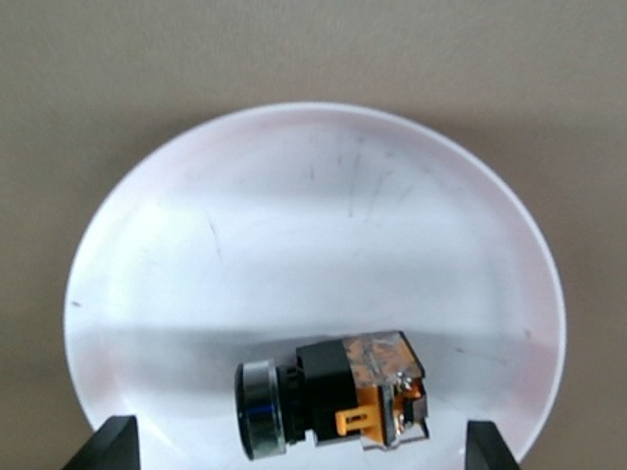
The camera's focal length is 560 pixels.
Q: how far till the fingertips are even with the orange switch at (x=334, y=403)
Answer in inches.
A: 1.2
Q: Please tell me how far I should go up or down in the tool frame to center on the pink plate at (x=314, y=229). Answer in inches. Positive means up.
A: 2.1
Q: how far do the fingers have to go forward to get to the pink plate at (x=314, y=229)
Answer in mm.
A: 54
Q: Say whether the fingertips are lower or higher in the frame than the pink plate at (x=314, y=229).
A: lower
